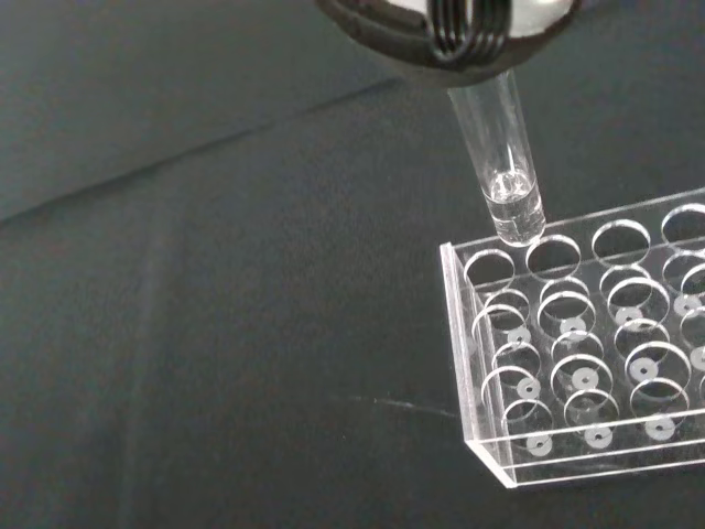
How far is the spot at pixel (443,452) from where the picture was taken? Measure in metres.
approx. 0.306 m
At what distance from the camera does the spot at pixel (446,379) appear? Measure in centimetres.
approx. 32.2 cm
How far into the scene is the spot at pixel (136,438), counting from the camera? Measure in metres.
approx. 0.375 m
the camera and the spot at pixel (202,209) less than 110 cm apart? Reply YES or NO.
YES
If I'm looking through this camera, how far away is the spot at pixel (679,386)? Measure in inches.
approx. 11.0 in
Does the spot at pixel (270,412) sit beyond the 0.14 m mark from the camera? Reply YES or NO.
YES
